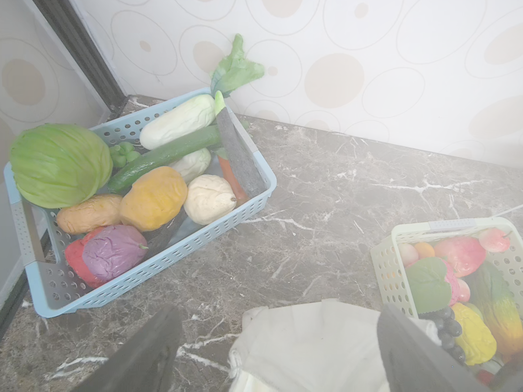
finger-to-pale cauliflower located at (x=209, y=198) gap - 23.8 cm.
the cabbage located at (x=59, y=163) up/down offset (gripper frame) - 0.2 cm up.
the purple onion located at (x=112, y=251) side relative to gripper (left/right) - Left.
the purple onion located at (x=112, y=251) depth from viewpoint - 23.8 cm.
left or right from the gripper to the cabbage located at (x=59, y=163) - Left.
